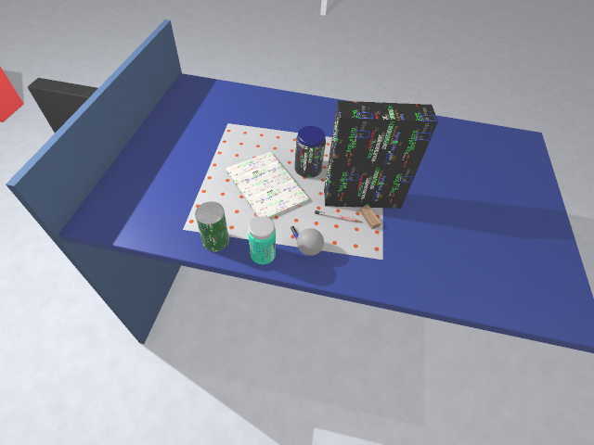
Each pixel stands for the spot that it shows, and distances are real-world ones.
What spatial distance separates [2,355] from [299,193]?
4.671 ft

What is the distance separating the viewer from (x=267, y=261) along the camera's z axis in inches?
35.09

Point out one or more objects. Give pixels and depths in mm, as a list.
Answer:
- book (266, 185): 1049 mm
- jar (262, 240): 819 mm
- ball (310, 241): 875 mm
- can (213, 225): 831 mm

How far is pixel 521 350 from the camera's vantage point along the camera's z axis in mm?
1601

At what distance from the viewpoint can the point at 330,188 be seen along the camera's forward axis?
38.09 inches

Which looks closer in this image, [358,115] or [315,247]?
[358,115]

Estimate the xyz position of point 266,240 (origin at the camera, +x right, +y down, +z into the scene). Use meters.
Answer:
(-0.067, 0.040, 0.821)

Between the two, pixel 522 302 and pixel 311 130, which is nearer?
pixel 522 302

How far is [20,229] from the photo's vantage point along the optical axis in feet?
6.106

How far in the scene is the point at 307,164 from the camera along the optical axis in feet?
3.412

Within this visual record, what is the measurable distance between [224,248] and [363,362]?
0.928 meters

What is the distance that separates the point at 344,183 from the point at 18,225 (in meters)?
1.804

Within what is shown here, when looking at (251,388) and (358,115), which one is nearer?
(358,115)

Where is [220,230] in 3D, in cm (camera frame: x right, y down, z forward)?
(-17.9, 1.8, 85.8)

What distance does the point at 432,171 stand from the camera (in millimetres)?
1133

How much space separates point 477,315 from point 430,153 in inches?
21.71

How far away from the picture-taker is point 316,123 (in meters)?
1.247

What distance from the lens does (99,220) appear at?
960 millimetres
